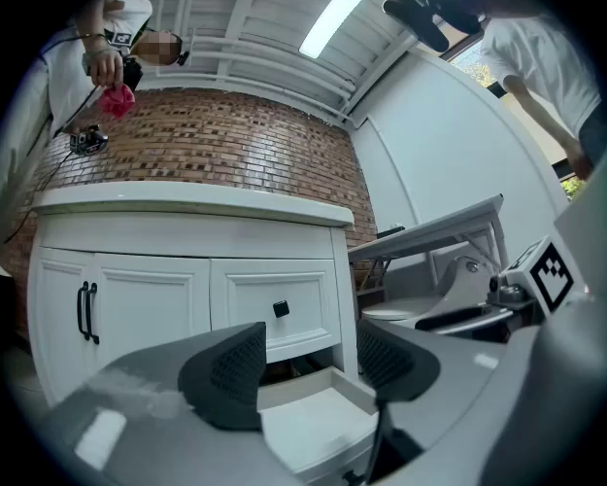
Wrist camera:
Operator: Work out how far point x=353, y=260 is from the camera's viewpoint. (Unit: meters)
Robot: 0.765 m
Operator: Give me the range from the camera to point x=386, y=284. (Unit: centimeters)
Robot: 103.1 cm
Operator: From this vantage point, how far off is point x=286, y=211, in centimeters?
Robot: 32.4 cm
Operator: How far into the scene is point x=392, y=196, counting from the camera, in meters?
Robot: 1.148 m
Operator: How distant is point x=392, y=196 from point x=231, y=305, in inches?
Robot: 54.9 in
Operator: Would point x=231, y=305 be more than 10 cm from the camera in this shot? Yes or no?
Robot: yes
